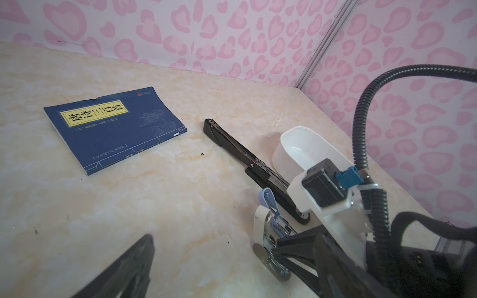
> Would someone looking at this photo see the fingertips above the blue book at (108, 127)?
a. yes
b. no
b
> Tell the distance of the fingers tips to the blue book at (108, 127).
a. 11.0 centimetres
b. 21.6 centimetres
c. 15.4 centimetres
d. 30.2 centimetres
d
